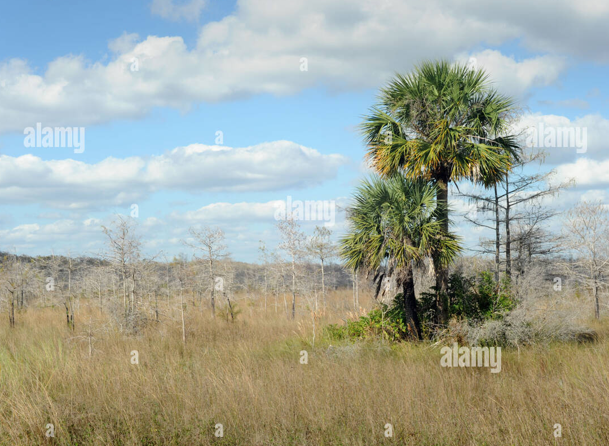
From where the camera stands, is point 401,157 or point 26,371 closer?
point 26,371

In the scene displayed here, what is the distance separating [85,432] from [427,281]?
530 inches

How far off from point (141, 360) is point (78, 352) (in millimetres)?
1453

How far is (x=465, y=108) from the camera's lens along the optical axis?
12870 millimetres

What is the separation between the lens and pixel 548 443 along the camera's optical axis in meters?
5.35

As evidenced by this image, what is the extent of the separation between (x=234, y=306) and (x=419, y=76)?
1107 cm

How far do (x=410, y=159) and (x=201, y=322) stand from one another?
371 inches

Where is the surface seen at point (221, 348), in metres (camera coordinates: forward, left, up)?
(11.57, 2.14, -3.25)

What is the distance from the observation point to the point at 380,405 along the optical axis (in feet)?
21.6

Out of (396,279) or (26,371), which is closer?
(26,371)

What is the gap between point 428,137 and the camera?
42.3 ft

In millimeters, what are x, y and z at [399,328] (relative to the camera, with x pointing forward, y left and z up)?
(12139, -2564, -2855)

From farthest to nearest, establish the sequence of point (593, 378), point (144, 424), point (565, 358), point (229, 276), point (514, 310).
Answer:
point (229, 276) → point (514, 310) → point (565, 358) → point (593, 378) → point (144, 424)

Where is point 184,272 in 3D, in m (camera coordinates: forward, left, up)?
(19.78, 5.24, -2.17)

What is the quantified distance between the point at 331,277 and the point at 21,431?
3939 centimetres

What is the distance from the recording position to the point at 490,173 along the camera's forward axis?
12.4 meters

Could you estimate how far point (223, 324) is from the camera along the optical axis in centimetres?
1617

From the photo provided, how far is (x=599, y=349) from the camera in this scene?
427 inches

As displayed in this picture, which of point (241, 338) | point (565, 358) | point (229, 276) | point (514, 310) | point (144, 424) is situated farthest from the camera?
point (229, 276)

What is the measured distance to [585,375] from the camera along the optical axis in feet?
26.0

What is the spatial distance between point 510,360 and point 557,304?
4083 millimetres

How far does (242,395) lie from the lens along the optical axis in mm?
6994
